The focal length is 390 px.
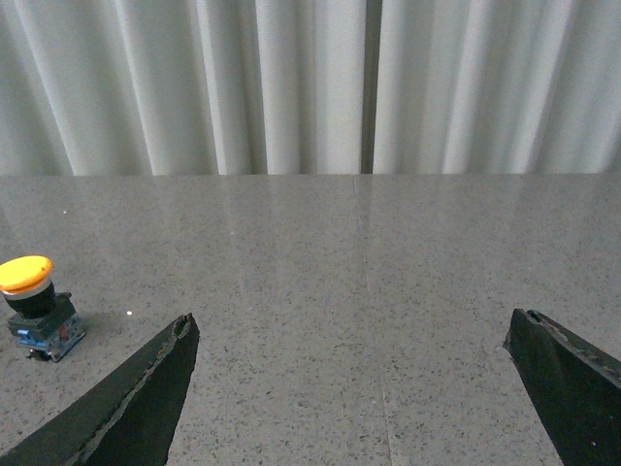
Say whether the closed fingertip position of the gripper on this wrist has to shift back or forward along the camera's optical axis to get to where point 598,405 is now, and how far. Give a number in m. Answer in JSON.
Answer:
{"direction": "back", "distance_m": 0.027}

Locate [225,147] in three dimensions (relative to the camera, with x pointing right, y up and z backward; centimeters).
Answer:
(-14.1, 15.0, -63.8)

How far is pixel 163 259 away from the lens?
419mm

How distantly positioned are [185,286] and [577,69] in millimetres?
632

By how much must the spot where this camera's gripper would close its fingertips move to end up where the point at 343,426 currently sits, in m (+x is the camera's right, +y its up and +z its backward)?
(0.013, -0.096, -0.141)

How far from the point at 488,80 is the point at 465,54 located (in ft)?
0.199

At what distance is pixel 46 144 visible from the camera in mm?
680

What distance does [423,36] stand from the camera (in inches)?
21.80

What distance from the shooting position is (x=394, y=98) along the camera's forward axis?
0.580 metres

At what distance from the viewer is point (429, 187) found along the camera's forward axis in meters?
0.581

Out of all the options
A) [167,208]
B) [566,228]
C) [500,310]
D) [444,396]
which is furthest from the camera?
[167,208]

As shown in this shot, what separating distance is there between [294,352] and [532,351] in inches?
8.83

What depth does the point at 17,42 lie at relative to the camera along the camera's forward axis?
0.591 metres

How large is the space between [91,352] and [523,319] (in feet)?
1.024

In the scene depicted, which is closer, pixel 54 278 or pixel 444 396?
pixel 444 396

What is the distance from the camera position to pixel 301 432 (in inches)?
9.40

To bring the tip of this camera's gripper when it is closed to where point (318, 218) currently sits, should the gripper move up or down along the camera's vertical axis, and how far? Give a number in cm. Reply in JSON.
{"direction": "up", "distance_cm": 4.6}

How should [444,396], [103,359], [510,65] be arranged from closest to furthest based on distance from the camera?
1. [444,396]
2. [103,359]
3. [510,65]

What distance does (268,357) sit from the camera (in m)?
0.292

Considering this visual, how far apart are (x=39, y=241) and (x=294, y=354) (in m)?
0.364

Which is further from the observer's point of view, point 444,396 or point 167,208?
point 167,208

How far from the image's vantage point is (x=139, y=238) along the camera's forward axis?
461 mm

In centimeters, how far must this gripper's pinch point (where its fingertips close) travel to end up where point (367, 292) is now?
26.5

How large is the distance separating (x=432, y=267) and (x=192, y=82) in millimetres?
482

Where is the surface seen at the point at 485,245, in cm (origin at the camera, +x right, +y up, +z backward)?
(19.7, -0.8, -43.4)

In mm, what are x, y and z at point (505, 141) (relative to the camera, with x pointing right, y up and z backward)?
(320, 159, -632)
